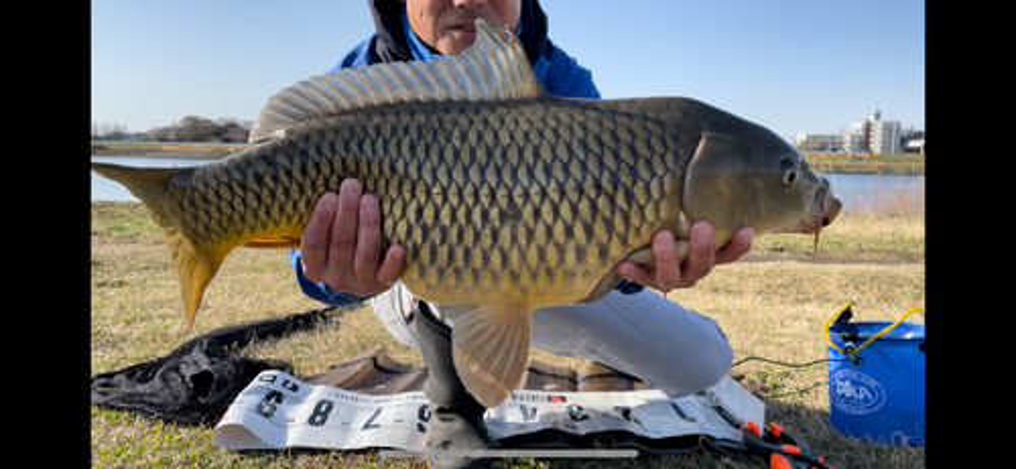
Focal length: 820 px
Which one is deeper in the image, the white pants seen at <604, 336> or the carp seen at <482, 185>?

The white pants is further.

